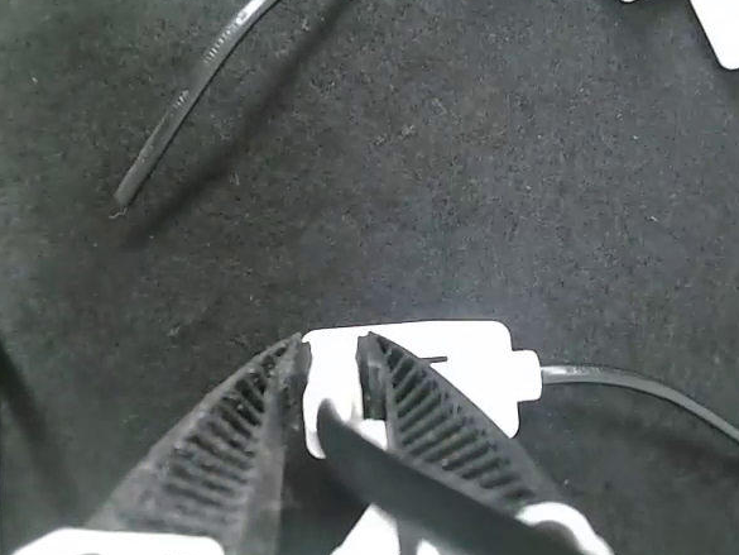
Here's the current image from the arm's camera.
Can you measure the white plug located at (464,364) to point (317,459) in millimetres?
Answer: From the white plug located at (464,364) to point (317,459) it is 44 millimeters.
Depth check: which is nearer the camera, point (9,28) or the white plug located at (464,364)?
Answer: For point (9,28) versus the white plug located at (464,364), closer to the camera is the white plug located at (464,364).
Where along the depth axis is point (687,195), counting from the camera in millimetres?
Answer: In this image, the depth of point (687,195) is roughly 165 millimeters.
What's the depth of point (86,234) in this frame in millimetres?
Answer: The range from the camera to point (86,234) is 146 millimeters.
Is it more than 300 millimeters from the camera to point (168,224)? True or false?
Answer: false
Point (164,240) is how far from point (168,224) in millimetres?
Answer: Going straight from point (168,224) to point (164,240) covers 4 millimeters.
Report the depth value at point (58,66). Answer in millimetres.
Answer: The distance between the camera and point (58,66) comes out to 154 millimeters.
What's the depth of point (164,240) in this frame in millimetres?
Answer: The distance between the lens and point (164,240) is 148 millimeters.
